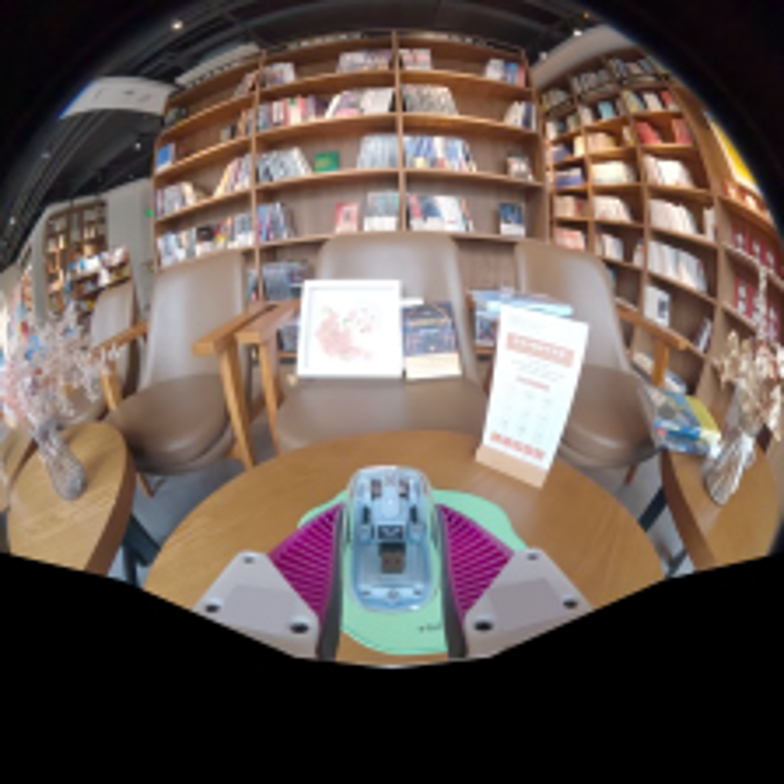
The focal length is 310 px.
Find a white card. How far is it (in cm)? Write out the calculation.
Pixel: (351, 327)
Edge pixels: (299, 329), (400, 329)
Size in the image = 400 - 299 = 101 px
Actual size ≈ 29.4 cm
Depth = focal length * actual size / size in the image = 310 * 29.4 / 101 = 90.2 cm
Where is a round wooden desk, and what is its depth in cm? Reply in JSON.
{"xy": [246, 502], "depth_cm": 34.6}
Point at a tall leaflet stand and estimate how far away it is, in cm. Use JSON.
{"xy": [530, 386], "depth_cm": 33.6}
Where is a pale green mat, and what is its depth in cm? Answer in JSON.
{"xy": [414, 635], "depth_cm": 20.5}
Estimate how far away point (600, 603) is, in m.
0.195
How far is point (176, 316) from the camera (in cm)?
89.1
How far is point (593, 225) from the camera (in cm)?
212.7
